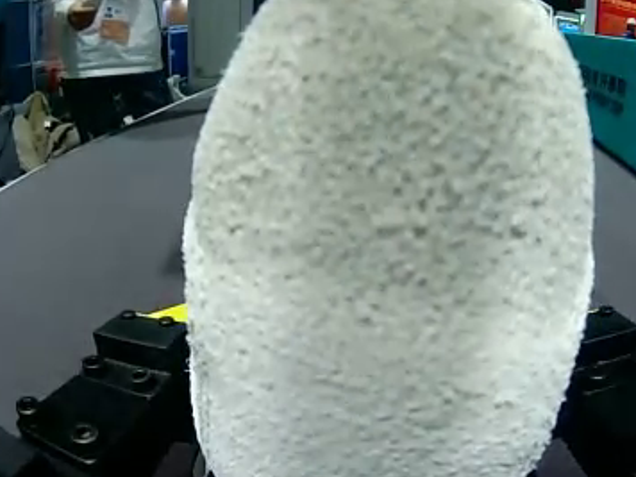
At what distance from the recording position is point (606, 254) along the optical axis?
0.188 metres

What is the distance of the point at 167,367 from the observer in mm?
77

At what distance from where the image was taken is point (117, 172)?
0.313m

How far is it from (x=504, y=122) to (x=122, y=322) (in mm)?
95

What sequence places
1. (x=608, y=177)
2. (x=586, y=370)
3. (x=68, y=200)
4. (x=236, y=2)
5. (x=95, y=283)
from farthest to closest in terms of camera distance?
(x=236, y=2) → (x=608, y=177) → (x=68, y=200) → (x=95, y=283) → (x=586, y=370)

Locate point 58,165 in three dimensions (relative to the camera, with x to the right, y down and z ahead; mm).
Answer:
(-282, -60, 333)

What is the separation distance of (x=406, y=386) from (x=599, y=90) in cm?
49.5

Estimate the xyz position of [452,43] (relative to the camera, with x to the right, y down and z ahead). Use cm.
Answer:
(1.8, -2.6, 4.4)

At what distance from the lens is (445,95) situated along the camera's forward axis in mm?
45

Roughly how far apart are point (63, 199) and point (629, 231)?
439mm

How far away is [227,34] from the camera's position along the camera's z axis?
15.428 ft

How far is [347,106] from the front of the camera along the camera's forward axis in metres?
0.048

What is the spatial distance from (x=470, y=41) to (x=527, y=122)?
1.4 cm

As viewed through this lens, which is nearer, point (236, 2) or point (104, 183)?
point (104, 183)

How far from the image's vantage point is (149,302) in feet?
0.568

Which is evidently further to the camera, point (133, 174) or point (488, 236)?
point (133, 174)

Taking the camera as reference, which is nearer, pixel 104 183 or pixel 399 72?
pixel 399 72

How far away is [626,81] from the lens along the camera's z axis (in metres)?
0.289

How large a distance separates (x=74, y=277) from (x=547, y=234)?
0.221m

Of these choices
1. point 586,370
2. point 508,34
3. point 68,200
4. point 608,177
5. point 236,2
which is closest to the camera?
point 508,34

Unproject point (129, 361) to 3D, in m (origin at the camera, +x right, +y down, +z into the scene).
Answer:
(-0.044, 0.031, 0.078)

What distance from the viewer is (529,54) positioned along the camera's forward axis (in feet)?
0.143
